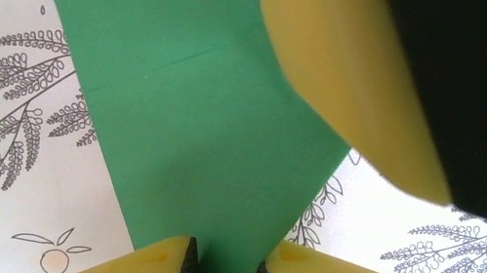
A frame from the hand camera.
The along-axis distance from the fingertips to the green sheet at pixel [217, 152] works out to 16 mm.
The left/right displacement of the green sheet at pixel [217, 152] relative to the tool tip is 2 mm left.
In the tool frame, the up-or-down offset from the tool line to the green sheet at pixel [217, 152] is 19 mm up.
